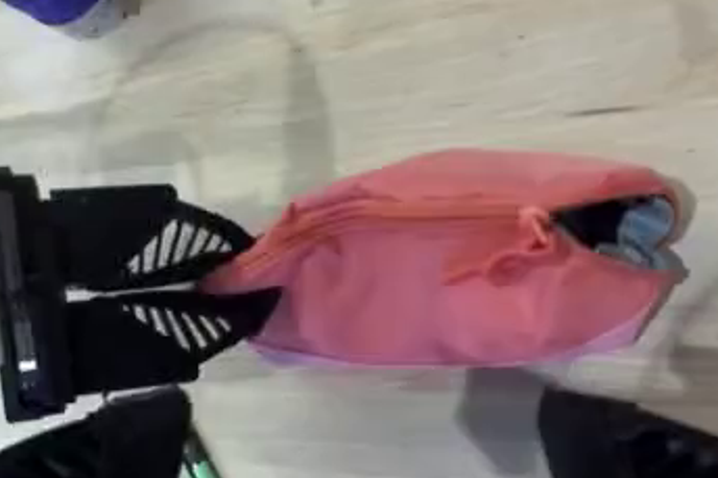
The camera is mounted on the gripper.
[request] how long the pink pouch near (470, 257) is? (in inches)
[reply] 7.4in
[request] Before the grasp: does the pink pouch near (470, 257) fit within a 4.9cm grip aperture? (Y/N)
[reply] N
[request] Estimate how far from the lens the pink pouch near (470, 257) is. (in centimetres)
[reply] 31.3cm
